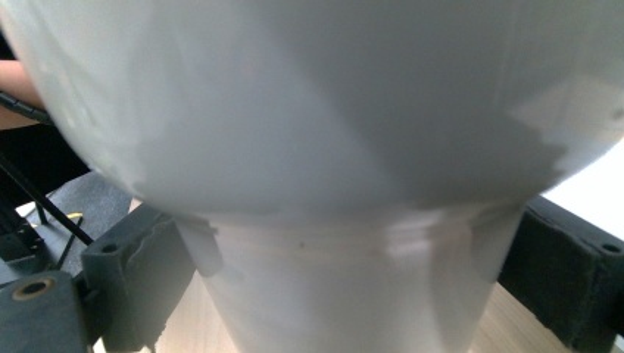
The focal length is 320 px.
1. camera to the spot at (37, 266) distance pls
It's 1145 mm away.
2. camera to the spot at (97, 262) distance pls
It's 63 mm away.
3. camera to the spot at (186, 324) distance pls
It's 181 mm away.
